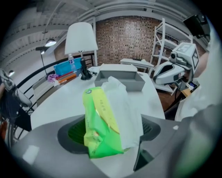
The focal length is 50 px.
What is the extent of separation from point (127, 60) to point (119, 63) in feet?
2.462

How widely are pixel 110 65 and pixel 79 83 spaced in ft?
0.860

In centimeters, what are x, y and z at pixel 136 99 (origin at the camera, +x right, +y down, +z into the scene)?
(11.1, 4.9, 21.3)

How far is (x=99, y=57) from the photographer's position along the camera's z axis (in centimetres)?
209.4

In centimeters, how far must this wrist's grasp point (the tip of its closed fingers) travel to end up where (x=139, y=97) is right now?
16.4

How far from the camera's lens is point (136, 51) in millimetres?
1450

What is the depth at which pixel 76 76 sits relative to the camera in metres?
0.436

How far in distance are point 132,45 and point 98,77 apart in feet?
6.264

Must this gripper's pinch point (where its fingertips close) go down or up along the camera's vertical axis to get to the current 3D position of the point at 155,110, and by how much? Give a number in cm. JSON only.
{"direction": "down", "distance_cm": 3.4}

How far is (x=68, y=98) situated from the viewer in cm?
21.5

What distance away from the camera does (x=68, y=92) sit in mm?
256

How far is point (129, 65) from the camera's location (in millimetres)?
382

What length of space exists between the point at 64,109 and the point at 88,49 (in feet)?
1.098

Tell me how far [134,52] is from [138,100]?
190.2 cm

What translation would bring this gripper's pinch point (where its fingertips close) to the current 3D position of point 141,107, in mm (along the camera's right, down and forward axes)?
(109, 22, 68)

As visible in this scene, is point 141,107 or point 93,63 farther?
point 93,63

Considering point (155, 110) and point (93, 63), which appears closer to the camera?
point (155, 110)

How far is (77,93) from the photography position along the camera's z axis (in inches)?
9.84

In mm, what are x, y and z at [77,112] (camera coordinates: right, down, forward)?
(-122, 89, 163)

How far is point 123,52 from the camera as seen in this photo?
1621mm

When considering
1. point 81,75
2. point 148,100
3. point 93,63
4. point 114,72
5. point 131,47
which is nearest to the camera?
point 148,100

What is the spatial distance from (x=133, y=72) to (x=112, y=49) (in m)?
1.940

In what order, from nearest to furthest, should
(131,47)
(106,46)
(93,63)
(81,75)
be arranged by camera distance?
(81,75) < (131,47) < (106,46) < (93,63)

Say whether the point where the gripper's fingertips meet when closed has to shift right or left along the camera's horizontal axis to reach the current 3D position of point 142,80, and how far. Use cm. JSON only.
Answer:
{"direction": "right", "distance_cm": 15.2}

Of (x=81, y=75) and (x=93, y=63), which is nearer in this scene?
(x=81, y=75)

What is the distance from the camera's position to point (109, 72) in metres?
0.326

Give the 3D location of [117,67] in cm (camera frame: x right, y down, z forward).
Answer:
(4.3, -14.9, 35.3)
